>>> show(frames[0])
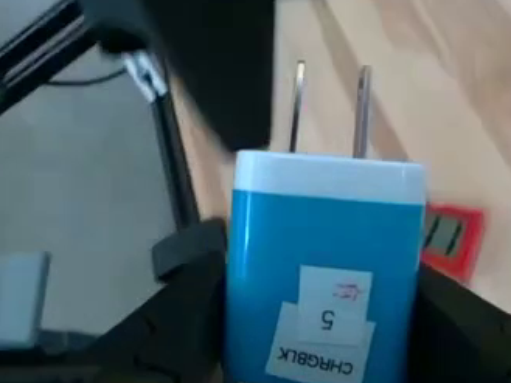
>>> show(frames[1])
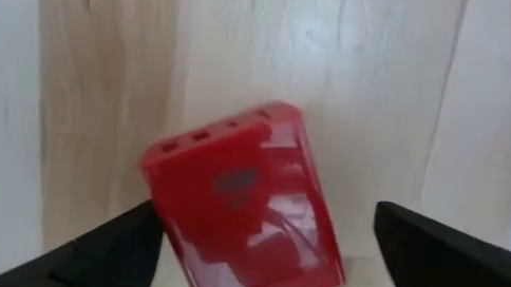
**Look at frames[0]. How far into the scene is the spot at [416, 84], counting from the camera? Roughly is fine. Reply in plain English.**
The distance between the camera and the spot at [416, 84] comes out to 31 centimetres.

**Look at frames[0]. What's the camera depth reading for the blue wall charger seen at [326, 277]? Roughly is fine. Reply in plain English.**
The blue wall charger seen at [326, 277] is at a depth of 8 centimetres.

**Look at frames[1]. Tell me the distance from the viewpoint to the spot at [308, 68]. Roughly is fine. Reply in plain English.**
Seen from the camera, the spot at [308, 68] lies at a depth of 12 centimetres.

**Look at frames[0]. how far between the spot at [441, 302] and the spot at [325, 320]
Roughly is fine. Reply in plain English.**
Between the spot at [441, 302] and the spot at [325, 320], the distance is 2 centimetres.

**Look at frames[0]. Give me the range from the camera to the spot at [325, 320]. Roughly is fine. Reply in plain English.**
The distance from the camera to the spot at [325, 320] is 8 centimetres.

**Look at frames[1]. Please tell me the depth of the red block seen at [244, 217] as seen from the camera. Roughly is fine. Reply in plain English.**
The distance between the lens and the red block seen at [244, 217] is 9 centimetres.

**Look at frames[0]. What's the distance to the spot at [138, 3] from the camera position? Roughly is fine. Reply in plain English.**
The camera sees the spot at [138, 3] at a depth of 14 centimetres.

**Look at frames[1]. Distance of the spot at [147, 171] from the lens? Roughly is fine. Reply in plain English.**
Looking through the camera, the spot at [147, 171] is about 9 centimetres away.

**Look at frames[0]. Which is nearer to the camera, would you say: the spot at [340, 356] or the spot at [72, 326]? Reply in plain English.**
Depth-wise, of the spot at [340, 356] and the spot at [72, 326], the nearer is the spot at [340, 356].

